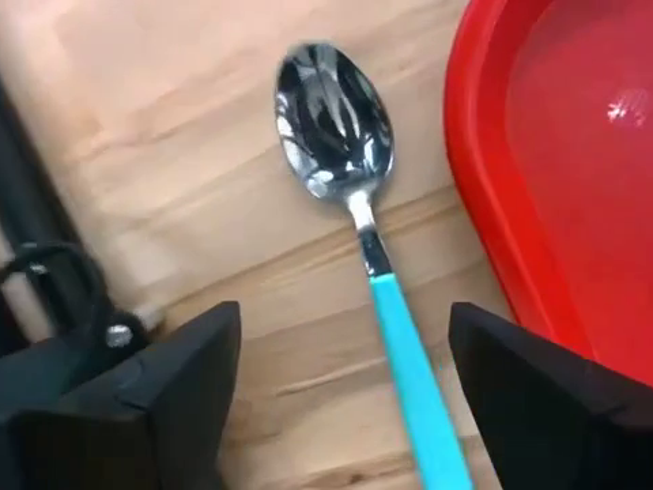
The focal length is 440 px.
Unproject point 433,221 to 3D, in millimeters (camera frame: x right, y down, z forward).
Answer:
(41, -9, 173)

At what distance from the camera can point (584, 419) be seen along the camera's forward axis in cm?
6.4

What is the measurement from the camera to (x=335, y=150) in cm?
16.3

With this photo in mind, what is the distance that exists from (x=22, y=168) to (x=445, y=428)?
213 mm

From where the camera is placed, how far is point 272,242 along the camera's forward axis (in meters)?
0.18

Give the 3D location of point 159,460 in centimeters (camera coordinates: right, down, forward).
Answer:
(-2.4, 3.1, 6.1)

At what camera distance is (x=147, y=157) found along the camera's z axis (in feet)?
0.61

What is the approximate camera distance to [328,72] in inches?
6.20

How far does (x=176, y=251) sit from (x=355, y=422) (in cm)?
11.0

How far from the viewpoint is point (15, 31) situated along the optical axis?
0.595 ft

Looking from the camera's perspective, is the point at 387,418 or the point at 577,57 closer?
the point at 577,57

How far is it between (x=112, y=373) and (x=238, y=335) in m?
0.04

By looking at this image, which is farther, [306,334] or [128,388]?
[306,334]

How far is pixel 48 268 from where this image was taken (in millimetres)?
193

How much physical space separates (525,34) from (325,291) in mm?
119

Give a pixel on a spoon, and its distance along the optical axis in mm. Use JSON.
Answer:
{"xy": [342, 121], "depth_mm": 160}

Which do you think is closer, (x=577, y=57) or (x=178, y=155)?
(x=577, y=57)

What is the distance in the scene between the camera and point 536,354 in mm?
77
